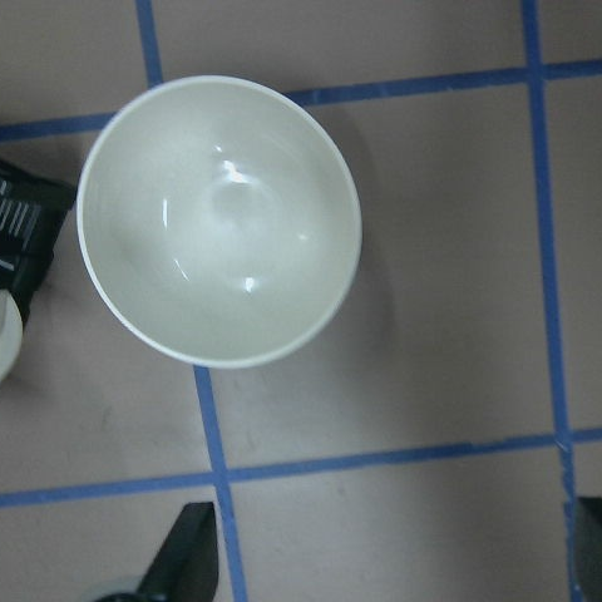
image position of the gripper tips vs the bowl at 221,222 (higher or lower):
lower
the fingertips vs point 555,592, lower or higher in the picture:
higher
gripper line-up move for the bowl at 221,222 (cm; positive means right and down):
(-10, -8)
